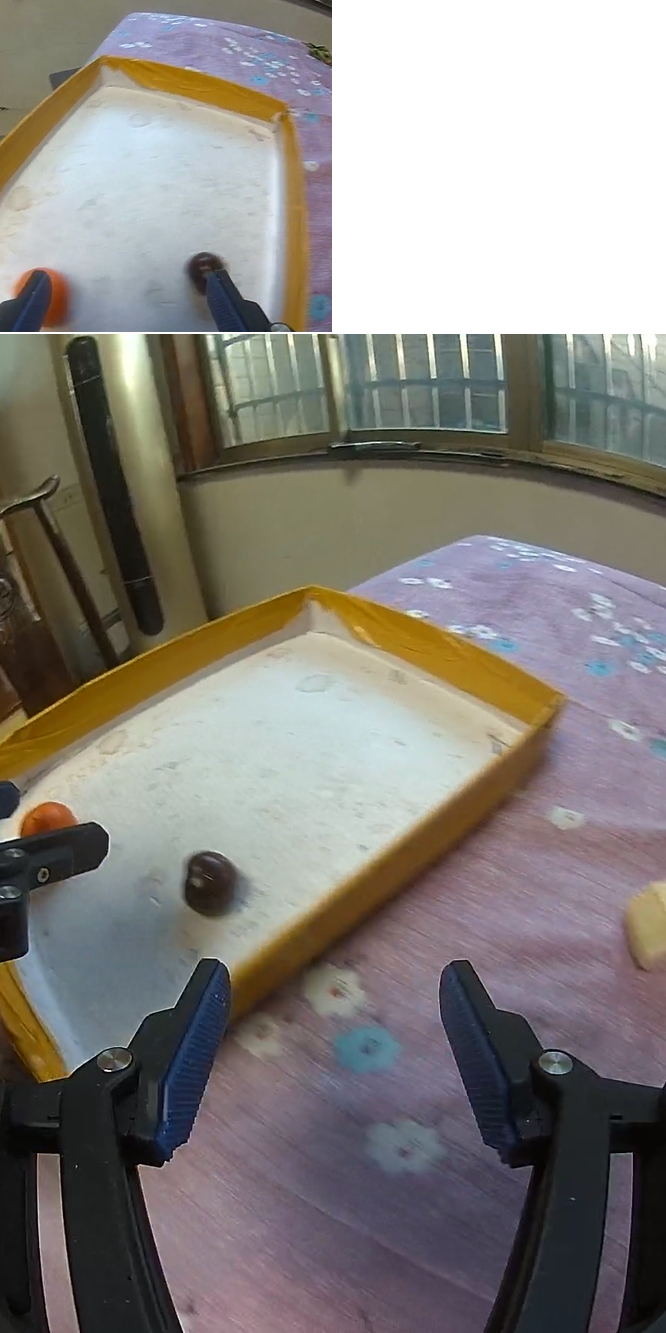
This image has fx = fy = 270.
distance from camera to the dark round fruit at (199, 267)? Answer in cm. Roughly is fine.

Approximately 16 centimeters.

distance from camera to the yellow-rimmed white tray at (292, 207)? Answer in cm. Roughly is fine.

Approximately 20 centimeters.

distance from camera to point (127, 278)? Answer in cm. Roughly is fine.

Approximately 16 centimeters.

distance from camera to point (23, 187)? Answer in cm. Roughly is fine.

Approximately 20 centimeters.

distance from camera to point (118, 306)? Answer in cm. Roughly is fine.

Approximately 15 centimeters.

distance from camera to point (109, 26)? Answer in cm. Roughly is fine.

Approximately 122 centimeters.

